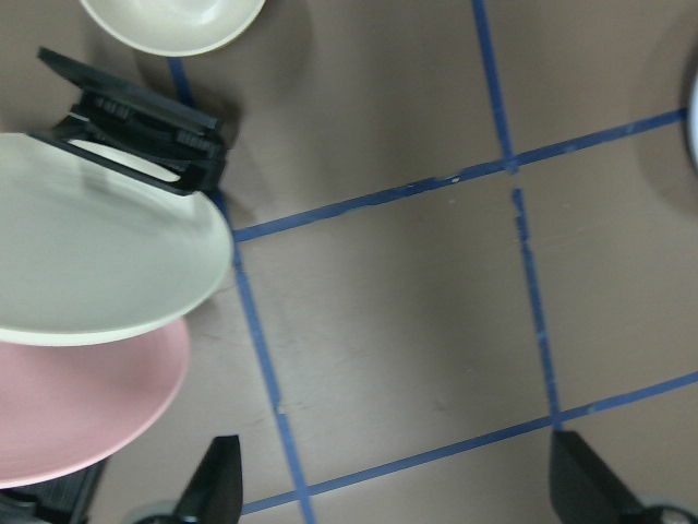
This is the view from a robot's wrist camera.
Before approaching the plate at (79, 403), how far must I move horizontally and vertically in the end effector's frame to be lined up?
186 millimeters left, 48 millimeters down
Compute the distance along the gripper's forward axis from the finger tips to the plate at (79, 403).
153 millimeters
